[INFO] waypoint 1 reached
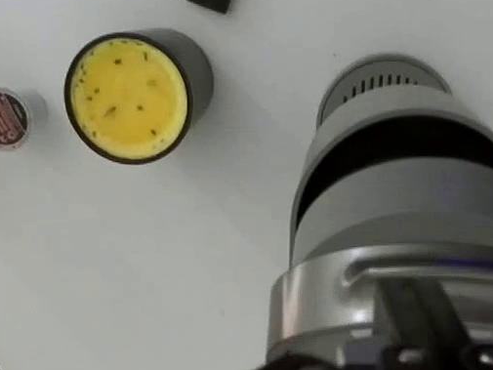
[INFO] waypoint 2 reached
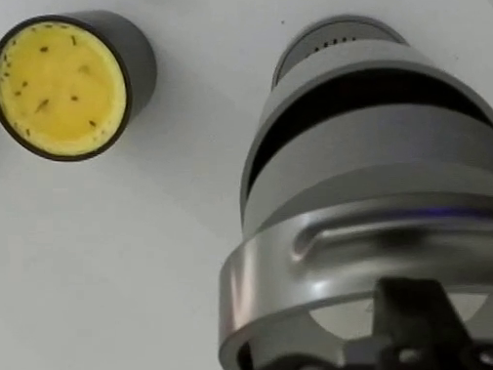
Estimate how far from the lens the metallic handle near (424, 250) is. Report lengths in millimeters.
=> 170 mm
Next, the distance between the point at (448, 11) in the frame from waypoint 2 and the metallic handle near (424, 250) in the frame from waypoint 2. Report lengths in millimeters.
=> 393 mm
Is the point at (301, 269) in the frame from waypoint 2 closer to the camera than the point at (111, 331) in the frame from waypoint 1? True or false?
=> true
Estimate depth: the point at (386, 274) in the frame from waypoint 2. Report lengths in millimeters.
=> 169 mm
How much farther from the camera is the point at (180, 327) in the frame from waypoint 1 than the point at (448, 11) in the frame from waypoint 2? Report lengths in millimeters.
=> 143 mm
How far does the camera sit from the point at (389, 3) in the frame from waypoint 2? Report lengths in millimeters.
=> 525 mm
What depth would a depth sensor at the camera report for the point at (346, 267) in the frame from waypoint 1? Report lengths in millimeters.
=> 183 mm
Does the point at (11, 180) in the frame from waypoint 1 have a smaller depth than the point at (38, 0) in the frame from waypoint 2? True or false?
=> false
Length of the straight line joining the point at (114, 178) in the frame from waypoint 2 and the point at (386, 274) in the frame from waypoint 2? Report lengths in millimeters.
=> 439 mm
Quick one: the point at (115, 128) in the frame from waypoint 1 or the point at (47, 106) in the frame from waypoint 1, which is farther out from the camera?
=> the point at (47, 106) in the frame from waypoint 1
